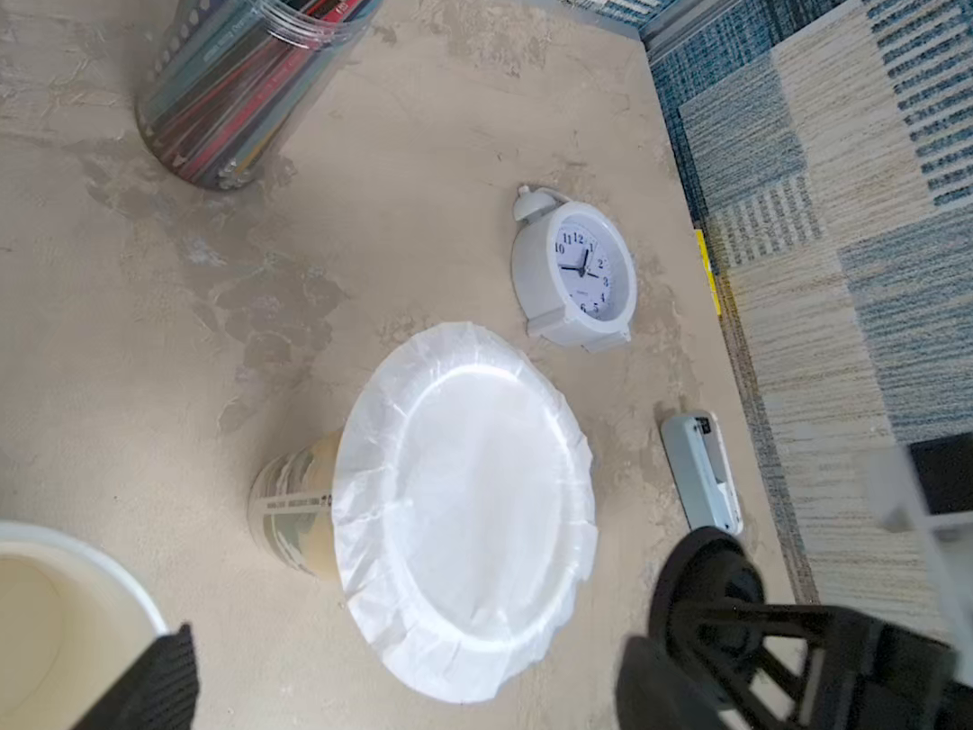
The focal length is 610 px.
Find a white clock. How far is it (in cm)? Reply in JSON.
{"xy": [577, 273], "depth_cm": 49.5}
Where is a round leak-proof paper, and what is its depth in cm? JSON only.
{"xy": [466, 518], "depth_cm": 20.1}
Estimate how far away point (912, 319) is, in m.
0.559
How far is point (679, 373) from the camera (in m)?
0.573
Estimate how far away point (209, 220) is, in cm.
35.9
